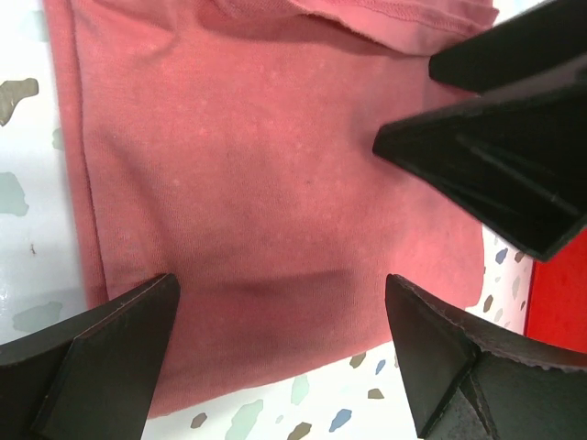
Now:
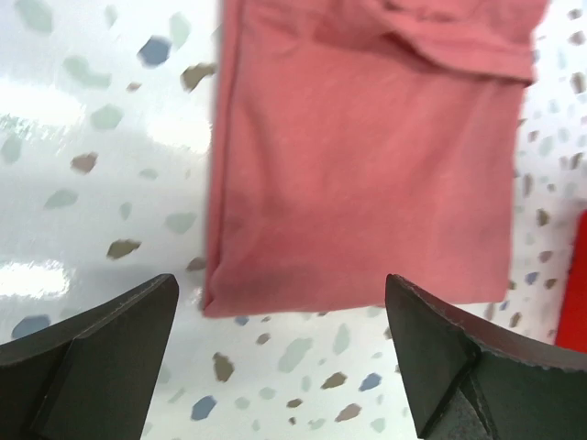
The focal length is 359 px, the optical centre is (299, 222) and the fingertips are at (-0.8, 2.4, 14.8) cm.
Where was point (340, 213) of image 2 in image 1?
[274, 255]
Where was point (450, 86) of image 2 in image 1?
[395, 68]
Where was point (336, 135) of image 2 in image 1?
[252, 157]
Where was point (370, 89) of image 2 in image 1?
[291, 87]
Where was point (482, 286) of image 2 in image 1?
[459, 292]
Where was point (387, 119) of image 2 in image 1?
[319, 124]
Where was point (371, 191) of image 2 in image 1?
[310, 220]
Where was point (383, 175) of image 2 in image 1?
[325, 197]
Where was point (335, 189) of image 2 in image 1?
[262, 228]
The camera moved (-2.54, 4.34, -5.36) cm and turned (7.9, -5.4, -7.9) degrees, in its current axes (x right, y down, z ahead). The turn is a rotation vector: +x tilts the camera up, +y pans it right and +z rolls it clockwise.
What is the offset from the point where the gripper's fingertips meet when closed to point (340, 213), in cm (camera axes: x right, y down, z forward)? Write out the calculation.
Same point in image 1: (274, 255)
Lens distortion: small
With the camera's turn undone = (274, 255) rotated by (-7.9, 5.4, 7.9) degrees = (300, 304)
Disparity in y = 304 - 213 = 91 px
Pixels from centre = 304 - 222 = 82 px
Depth = (focal length * move down - pixels from centre * move ahead) / disparity = (359 * 4.34 - 82 * (-5.36)) / 91 = (1558.06 - (-439.52)) / 91 = 1997.58 / 91 = 22.0 cm
Right of the camera = (x - centre x) * depth / focal length = (340 - 299) * 22.0 / 359 = 2.5 cm
Down from the camera = (y - centre y) * depth / focal length = (213 - 222) * 22.0 / 359 = -0.6 cm
Offset = (right, down, depth) - fingertips = (2.5, -0.6, 22.0) - (-0.8, 2.4, 14.8) = (3.3, -3.0, 7.2) cm
Between the fingers? no
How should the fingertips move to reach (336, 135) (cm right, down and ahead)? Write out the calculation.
Same point in image 1: (252, 157)
Lens distortion: small
With the camera's turn undone = (252, 157) rotated by (-7.9, 5.4, 7.9) degrees = (292, 204)
Disparity in y = 204 - 135 = 69 px
Pixels from centre = 204 - 222 = -18 px
Depth = (focal length * move down - pixels from centre * move ahead) / disparity = (359 * 4.34 - (-18) * (-5.36)) / 69 = (1558.06 - 96.48) / 69 = 1461.58 / 69 = 21.2 cm
Right of the camera = (x - centre x) * depth / focal length = (336 - 299) * 21.2 / 359 = 2.2 cm
Down from the camera = (y - centre y) * depth / focal length = (135 - 222) * 21.2 / 359 = -5.1 cm
Offset = (right, down, depth) - fingertips = (2.2, -5.1, 21.2) - (-0.8, 2.4, 14.8) = (3.0, -7.5, 6.4) cm
Between the fingers? no
